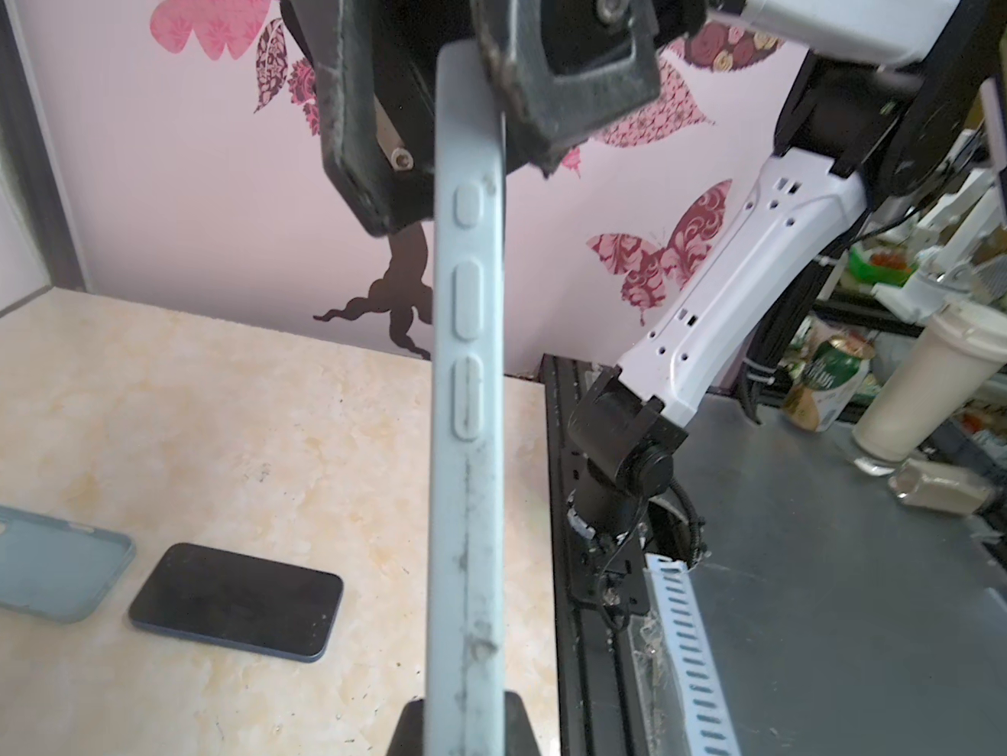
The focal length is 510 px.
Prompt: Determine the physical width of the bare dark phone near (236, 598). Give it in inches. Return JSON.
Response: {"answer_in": 2.8}

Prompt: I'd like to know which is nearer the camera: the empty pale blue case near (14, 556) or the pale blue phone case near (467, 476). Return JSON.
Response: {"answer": "pale blue phone case"}

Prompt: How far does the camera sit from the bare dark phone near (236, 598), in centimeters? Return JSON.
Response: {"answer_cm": 39.7}

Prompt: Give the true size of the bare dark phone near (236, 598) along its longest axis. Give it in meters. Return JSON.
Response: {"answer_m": 0.149}

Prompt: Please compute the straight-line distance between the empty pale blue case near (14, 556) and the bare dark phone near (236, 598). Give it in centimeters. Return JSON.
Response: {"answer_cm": 18.0}

